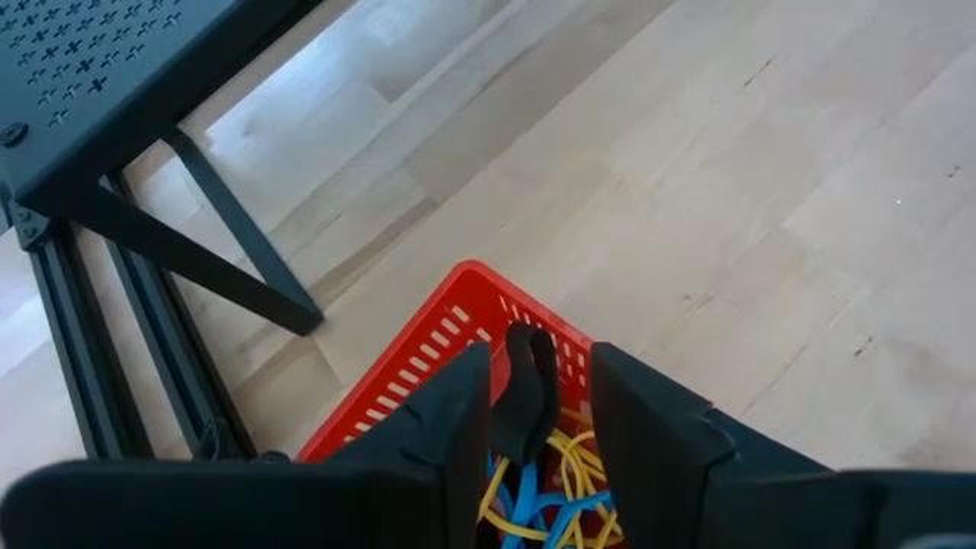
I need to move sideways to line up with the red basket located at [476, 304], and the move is 1.8 cm to the left.
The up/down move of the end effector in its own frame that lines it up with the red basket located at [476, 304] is 3.0 cm down.
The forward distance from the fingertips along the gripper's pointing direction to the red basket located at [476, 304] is 10.7 cm.
